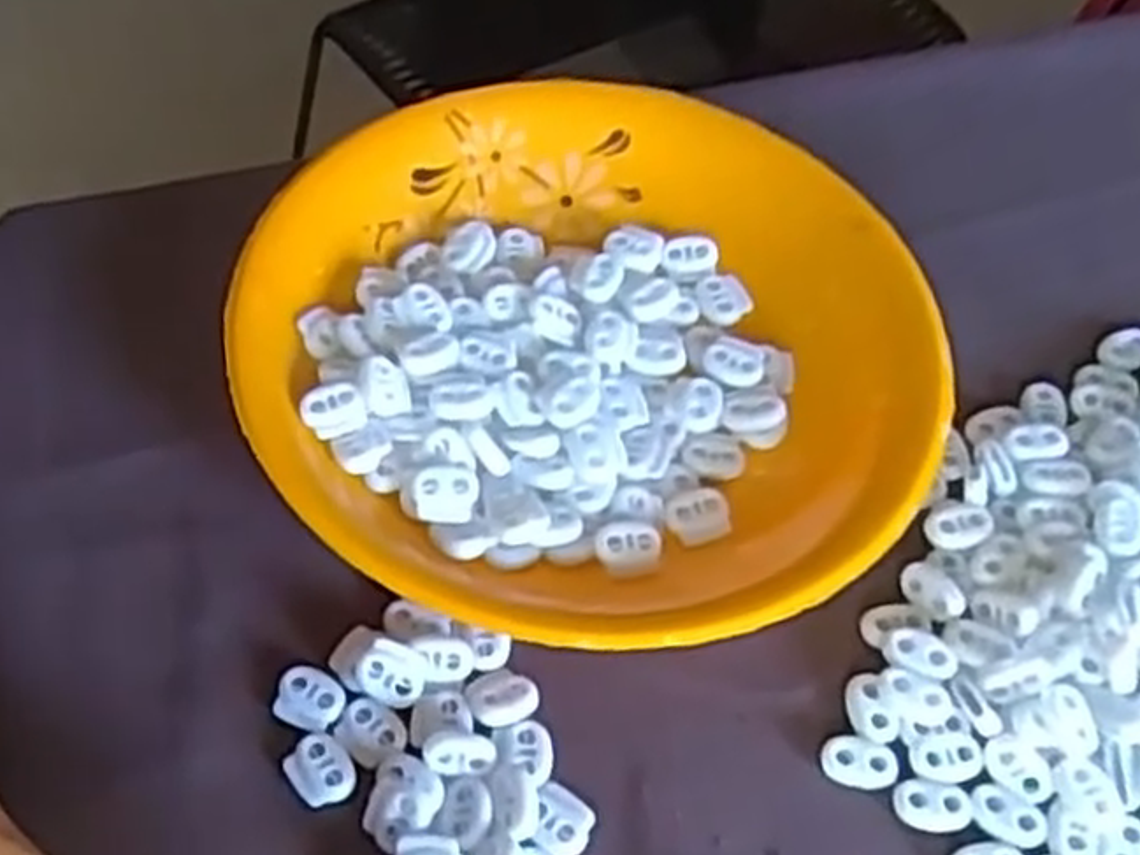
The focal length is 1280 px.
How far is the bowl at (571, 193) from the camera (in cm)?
45.2
